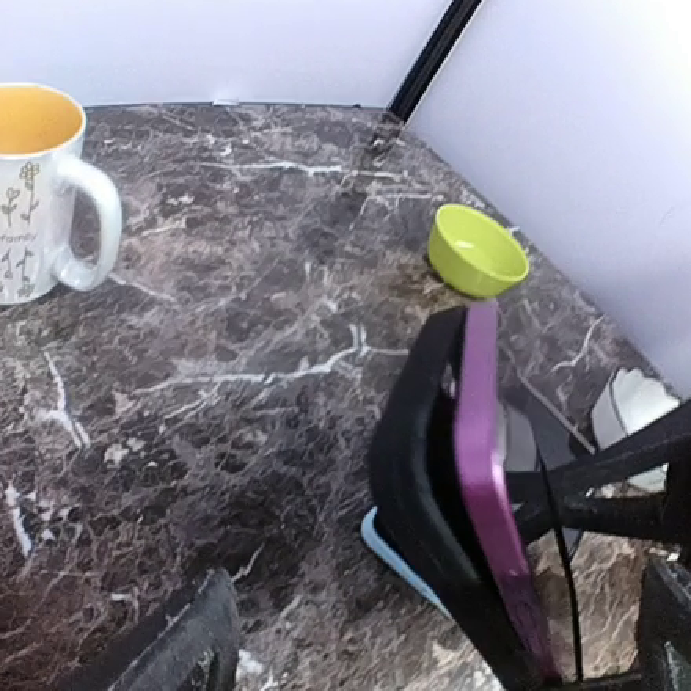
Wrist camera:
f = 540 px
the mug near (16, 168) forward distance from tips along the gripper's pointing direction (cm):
16.4
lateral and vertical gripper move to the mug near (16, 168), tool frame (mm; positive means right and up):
-215, 69
